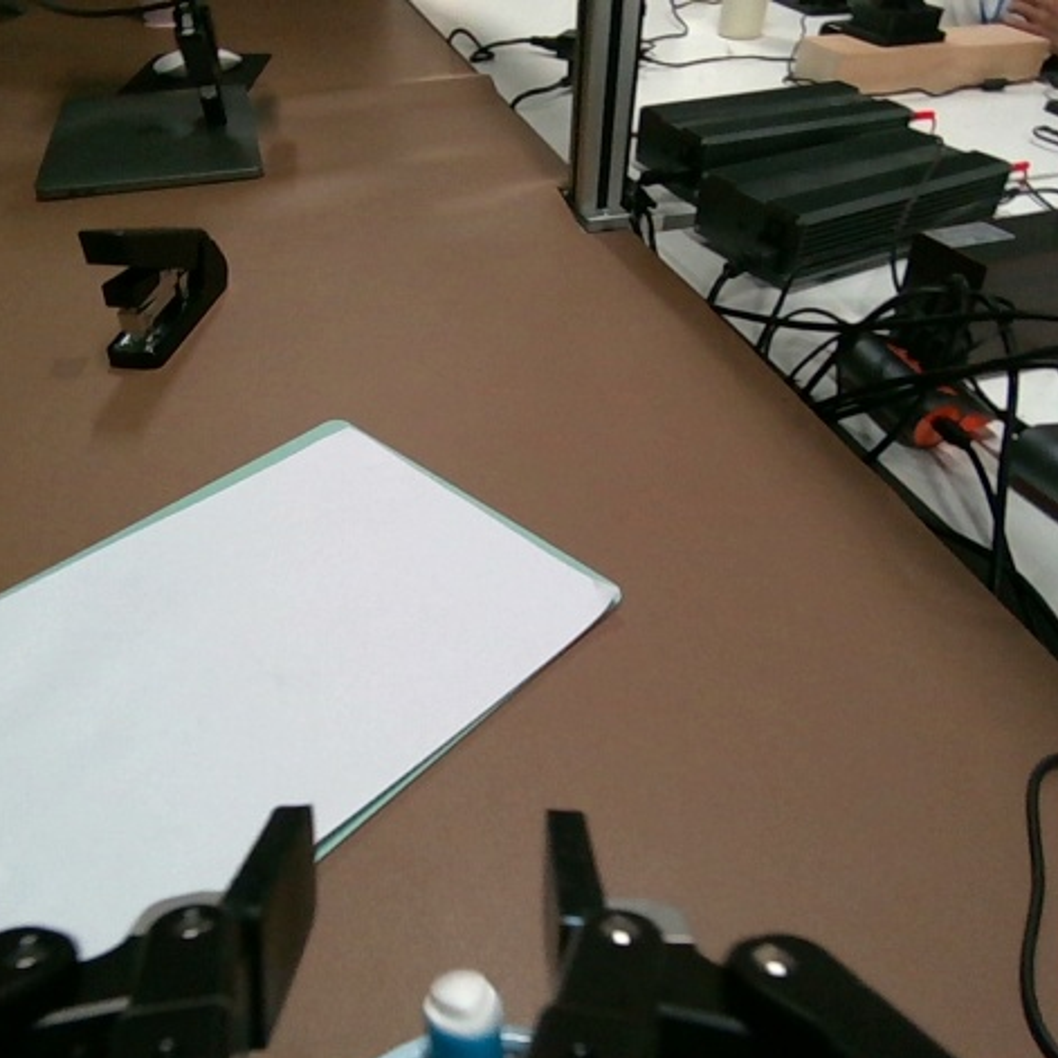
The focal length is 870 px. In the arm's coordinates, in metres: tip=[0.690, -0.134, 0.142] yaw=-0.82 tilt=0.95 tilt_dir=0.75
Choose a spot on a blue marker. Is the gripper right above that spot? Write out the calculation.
Blue marker: at (463, 1005)
Going straight down, the gripper lands: below the picture
Error right in the picture: about 0.005 m
Error up in the picture: about -0.018 m (as if seen from straight overhead; perspective puts the point's pixel above the landing spot)
Picture right, in the arm's axes = (cos(yaw), sin(yaw)) = (cos(-0.82), sin(-0.82)) = (0.682, -0.731)
Picture up, in the arm's axes = (-sin(yaw), cos(yaw)) = (0.731, 0.682)
Move = error right * picture right + error up * picture up = 0.005 * (0.682, -0.731) + (-0.018) * (0.731, 0.682) = (-0.010, -0.016) m
Goal = tip + move = (0.690, -0.134) + (-0.010, -0.016) = (0.680, -0.150) m
Distance to move = sqrt((-0.010)^2 + (-0.016)^2) = 0.019 m
Lined up (within 0.02 m)? 0.019 < 0.02, so yes
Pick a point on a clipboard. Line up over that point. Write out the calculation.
Clipboard: at (313, 623)
Going straight down, the gripper lands: below the picture
Error right in the picture: about -0.070 m
Error up in the picture: about 0.195 m
Picture right, in the arm's axes = (cos(yaw), sin(yaw)) = (cos(-0.82), sin(-0.82)) = (0.682, -0.731)
Picture up, in the arm's axes = (-sin(yaw), cos(yaw)) = (0.731, 0.682)
Move = error right * picture right + error up * picture up = -0.070 * (0.682, -0.731) + 0.195 * (0.731, 0.682) = (0.095, 0.184) m
Goal = tip + move = (0.690, -0.134) + (0.095, 0.184) = (0.785, 0.050) m
Distance to move = sqrt(0.095^2 + 0.184^2) = 0.207 m
Already lined up (within 0.02 m)? 0.207 >= 0.02, so no
